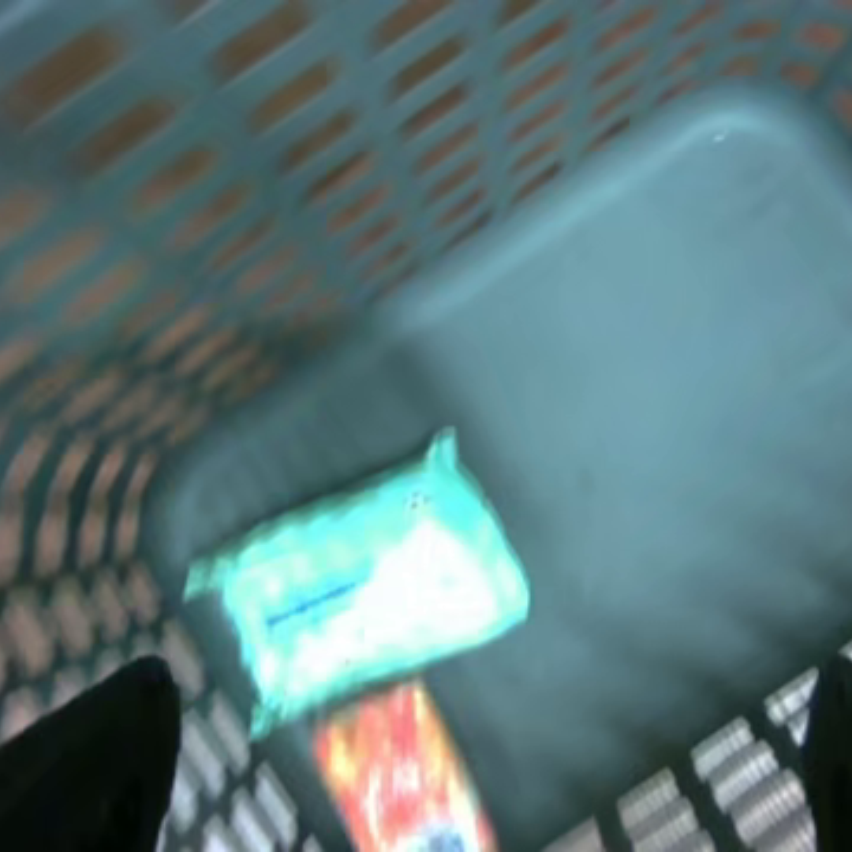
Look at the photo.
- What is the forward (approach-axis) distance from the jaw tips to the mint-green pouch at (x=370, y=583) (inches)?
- It's 7.1 in.
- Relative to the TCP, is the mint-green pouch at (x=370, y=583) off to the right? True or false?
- false
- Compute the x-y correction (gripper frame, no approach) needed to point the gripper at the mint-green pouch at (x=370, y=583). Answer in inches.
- The gripper should go 1.8 in to the left and 4.8 in down.
